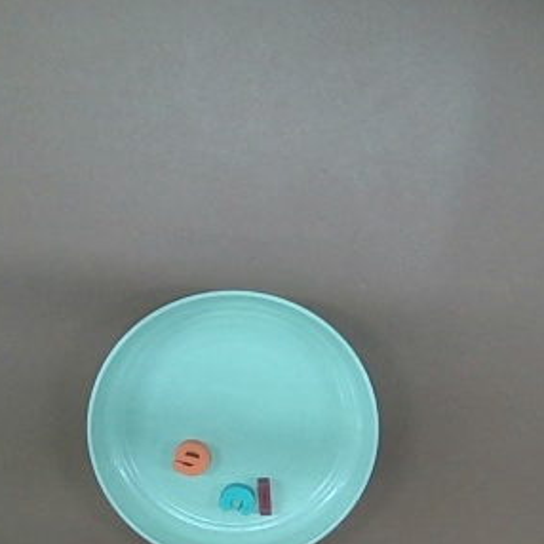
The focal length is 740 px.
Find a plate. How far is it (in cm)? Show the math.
Position in the image: (236, 371)
Endpoints: (88, 428), (377, 428)
Size in the image = 377 - 88 = 289 px
Physical size ≈ 19.7 cm
Distance from the camera = focal length * physical size / size in the image = 740 * 19.7 / 289 = 50.4 cm
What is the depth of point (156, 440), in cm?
52.2
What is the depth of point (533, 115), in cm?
48.8
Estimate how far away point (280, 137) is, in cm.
48.6
